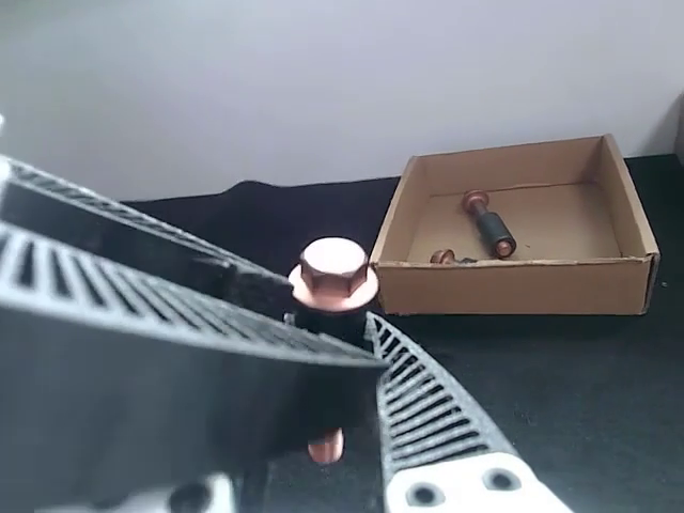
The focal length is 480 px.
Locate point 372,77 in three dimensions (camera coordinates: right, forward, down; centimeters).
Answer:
(3.0, 41.4, -14.7)

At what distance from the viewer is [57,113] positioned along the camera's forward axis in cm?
52.9

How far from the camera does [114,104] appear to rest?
0.503 metres

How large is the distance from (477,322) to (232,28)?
324mm

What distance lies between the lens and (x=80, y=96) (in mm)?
509

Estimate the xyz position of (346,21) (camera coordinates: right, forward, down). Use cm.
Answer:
(0.8, 39.5, -18.5)

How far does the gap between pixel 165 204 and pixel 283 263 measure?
232 millimetres

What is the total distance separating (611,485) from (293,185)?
379 mm

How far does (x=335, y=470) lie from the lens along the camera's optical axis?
0.240 m

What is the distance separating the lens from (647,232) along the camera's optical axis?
25.1 cm

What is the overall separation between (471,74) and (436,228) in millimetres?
129

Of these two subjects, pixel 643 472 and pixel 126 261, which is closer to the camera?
pixel 126 261

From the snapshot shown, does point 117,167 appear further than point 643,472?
Yes

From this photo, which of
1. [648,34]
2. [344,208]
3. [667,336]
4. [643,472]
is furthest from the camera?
[344,208]

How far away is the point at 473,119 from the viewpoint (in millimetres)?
408

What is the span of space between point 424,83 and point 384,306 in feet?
0.667

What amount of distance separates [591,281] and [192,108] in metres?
0.389

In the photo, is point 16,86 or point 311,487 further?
point 16,86

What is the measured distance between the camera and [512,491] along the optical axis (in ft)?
0.250

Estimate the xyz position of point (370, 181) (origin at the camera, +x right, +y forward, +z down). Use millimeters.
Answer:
(33, 475, -67)

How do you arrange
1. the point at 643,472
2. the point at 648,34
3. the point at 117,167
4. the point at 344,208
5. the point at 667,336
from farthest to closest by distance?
the point at 117,167
the point at 344,208
the point at 648,34
the point at 667,336
the point at 643,472

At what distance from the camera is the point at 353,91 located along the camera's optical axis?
42.6 centimetres

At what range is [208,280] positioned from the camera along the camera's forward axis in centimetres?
11.7
